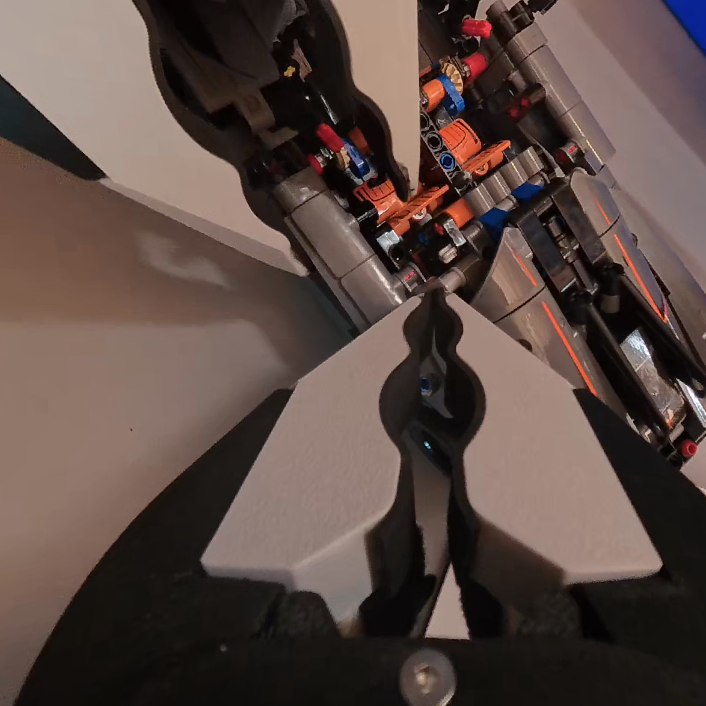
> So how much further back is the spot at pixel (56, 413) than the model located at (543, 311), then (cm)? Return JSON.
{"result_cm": 3.6}
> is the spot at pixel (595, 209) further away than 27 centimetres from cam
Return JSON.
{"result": false}
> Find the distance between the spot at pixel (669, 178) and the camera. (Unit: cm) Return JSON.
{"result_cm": 24.2}
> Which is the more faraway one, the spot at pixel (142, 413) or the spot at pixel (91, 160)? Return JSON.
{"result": "spot at pixel (142, 413)"}
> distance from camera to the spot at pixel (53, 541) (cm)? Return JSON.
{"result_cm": 17.8}
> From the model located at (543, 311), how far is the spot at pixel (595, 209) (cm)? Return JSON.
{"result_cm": 4.0}
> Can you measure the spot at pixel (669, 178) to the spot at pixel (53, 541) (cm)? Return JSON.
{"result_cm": 32.1}
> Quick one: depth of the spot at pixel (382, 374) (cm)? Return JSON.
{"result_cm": 9.9}
